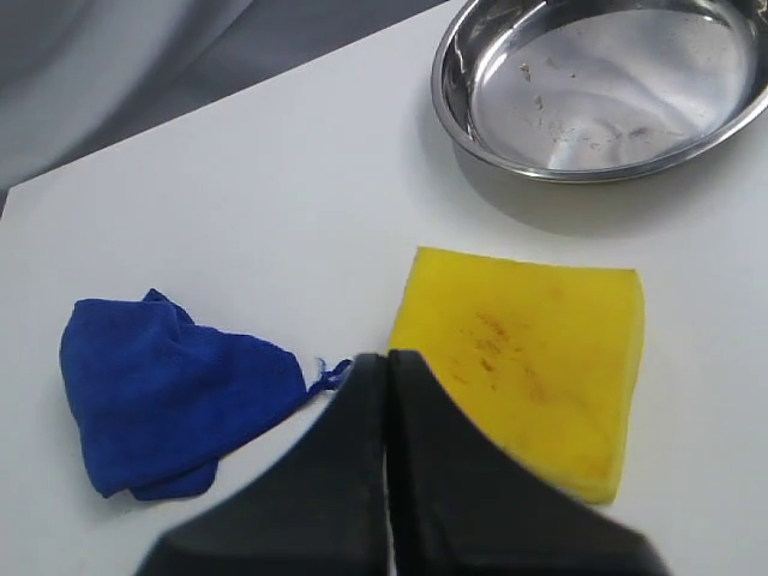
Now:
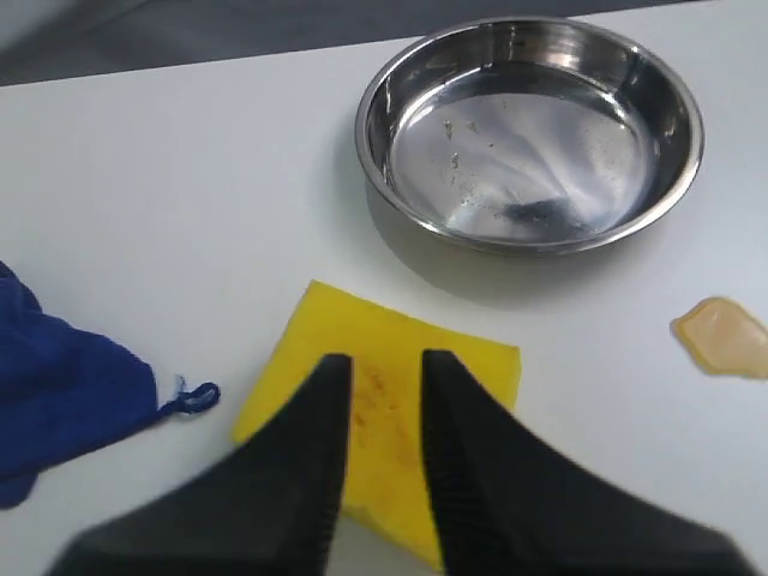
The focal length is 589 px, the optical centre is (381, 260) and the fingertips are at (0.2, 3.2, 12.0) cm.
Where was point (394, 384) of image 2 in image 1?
[516, 329]
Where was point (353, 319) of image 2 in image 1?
[464, 275]
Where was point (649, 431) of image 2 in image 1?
out of view
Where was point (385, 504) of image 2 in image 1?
[525, 439]
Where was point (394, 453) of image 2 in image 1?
[526, 391]
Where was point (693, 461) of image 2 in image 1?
out of view
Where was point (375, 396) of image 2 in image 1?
[498, 343]
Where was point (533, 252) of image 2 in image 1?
[637, 172]
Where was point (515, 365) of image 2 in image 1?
[634, 287]
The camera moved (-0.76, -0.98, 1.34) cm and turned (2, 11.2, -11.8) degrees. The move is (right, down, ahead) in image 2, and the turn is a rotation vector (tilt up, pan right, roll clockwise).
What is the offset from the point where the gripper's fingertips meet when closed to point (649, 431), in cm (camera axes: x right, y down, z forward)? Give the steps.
In image 1: out of view, so can't triangulate
Depth ≈ 32.8 cm
Right of the camera ≈ 14.7 cm
Down from the camera ≈ 9.4 cm
From the fingertips = (right, down, depth) - fingertips = (14.7, 9.4, 32.8) - (0.2, 3.2, 12.0) = (14.5, 6.2, 20.8) cm
Is that point where the fingertips would close? no
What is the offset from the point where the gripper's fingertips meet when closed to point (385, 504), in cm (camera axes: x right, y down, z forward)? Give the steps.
In image 1: (525, 439)
Lens distortion: small
Corrected for the turn = (525, 439) rotated by (-2, -11.2, 11.8) degrees = (368, 471)
Shift in y = 471 - 504 = -33 px
Pixels from centre = 471 - 260 = 211 px
Depth = (focal length × move down - pixels from centre × move ahead) / shift = (589 × (-0.98) - 211 × 1.34) / (-33) = (-577.22 - 282.74) / (-33) = -859.96 / (-33) = 26.1 cm
Right of the camera = (x - centre x) × depth / focal length = (385 - 381) × 26.1 / 589 = 0.2 cm
Down from the camera = (y - centre y) × depth / focal length = (504 - 260) × 26.1 / 589 = 10.8 cm
From the fingertips = (right, down, depth) - fingertips = (0.2, 10.8, 26.1) - (0.2, 3.2, 12.0) = (0.0, 7.6, 14.1) cm
Is that point where the fingertips would close? no
